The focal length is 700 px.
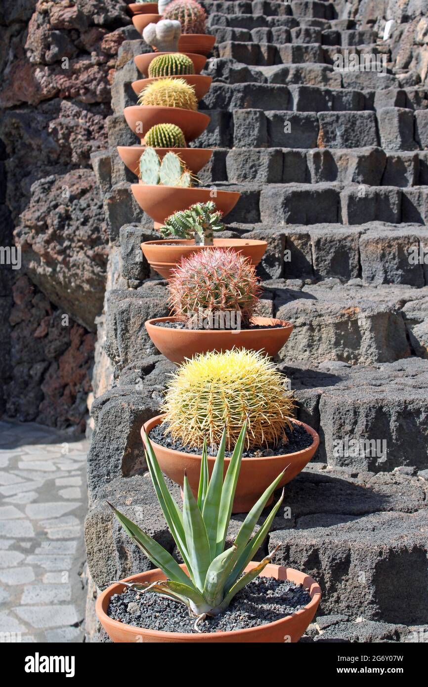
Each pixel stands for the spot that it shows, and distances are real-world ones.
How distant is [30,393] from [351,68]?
17.3ft

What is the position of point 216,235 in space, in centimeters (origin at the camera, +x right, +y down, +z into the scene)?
(2, -74, 478)

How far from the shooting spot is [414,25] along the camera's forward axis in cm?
688

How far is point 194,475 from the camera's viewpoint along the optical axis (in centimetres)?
238

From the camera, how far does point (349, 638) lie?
2.10 m

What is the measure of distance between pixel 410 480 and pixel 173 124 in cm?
357

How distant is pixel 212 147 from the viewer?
6.15 metres

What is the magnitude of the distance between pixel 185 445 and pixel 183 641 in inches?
32.8

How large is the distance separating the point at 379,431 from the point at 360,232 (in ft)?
6.88

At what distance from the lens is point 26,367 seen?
8.75 metres

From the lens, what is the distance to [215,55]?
7.19m

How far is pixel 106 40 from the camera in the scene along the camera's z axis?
7262mm

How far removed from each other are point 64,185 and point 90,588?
5.09 meters

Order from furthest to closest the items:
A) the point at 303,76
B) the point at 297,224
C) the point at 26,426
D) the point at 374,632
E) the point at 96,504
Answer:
the point at 26,426
the point at 303,76
the point at 297,224
the point at 96,504
the point at 374,632

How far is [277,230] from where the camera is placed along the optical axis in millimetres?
4824

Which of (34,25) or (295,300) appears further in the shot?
(34,25)

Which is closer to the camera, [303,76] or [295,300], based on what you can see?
[295,300]

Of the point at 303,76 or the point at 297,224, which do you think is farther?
the point at 303,76

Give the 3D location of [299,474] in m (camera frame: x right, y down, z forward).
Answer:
(0.34, 0.52, 2.81)

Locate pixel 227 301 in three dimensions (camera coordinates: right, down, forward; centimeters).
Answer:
(6, -19, 313)

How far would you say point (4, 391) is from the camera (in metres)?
8.84

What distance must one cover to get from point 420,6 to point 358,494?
5.91 m

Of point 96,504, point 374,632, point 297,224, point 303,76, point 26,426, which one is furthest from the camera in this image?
point 26,426
